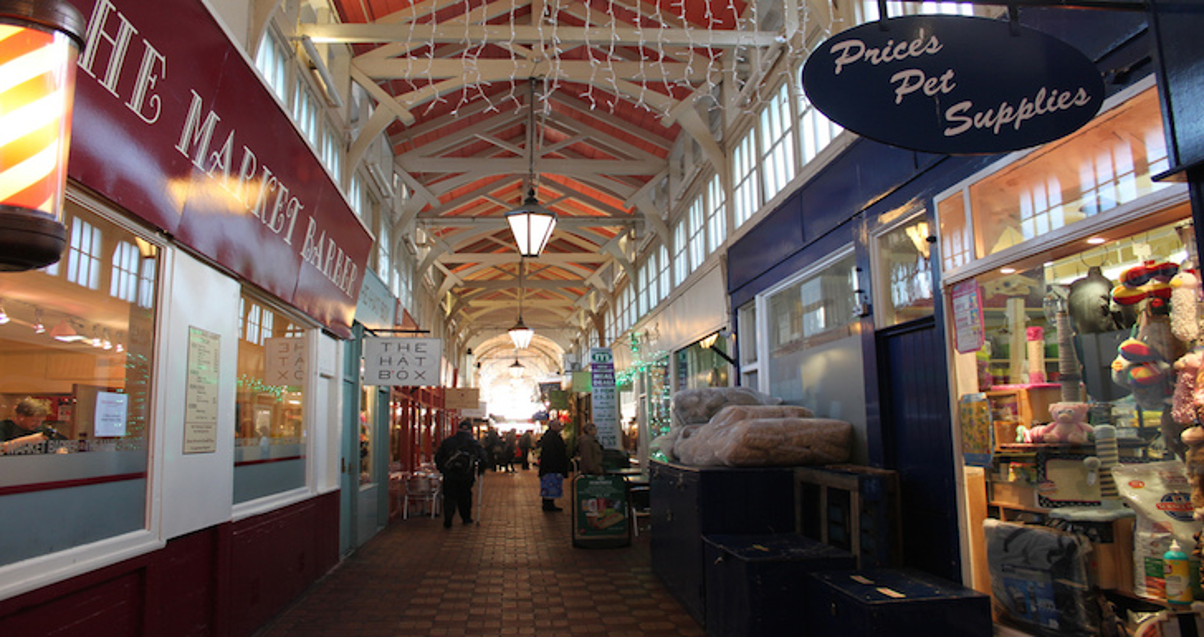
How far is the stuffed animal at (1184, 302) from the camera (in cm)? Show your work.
Edge pixels: (1184, 269), (1185, 342)
True size ≈ 31.3 cm
Size in the image = √((1185 − 1184)² + (342 − 269)²) = 73 px
Focal length ≈ 790 px
Distance from the camera = focal length × true size / size in the image = 790 × 31.3 / 73 = 338.7 cm
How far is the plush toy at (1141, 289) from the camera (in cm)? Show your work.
Edge pixels: (1113, 290), (1172, 289)
True size ≈ 27.3 cm
Size in the image = √((1172 − 1113)² + (290 − 289)²) = 59 px
Distance from the camera = focal length × true size / size in the image = 790 × 27.3 / 59 = 365.5 cm
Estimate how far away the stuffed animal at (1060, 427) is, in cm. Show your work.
Edge pixels: (1029, 430), (1092, 430)
True size ≈ 33.1 cm
Size in the image = 1092 − 1029 = 63 px
Distance from the camera = focal length × true size / size in the image = 790 × 33.1 / 63 = 415.1 cm
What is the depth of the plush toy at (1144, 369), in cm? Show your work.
Edge pixels: (1118, 348), (1168, 397)
True size ≈ 32.1 cm
Size in the image = √((1168 − 1118)² + (397 − 348)²) = 70 px
Distance from the camera = focal length × true size / size in the image = 790 × 32.1 / 70 = 362.3 cm
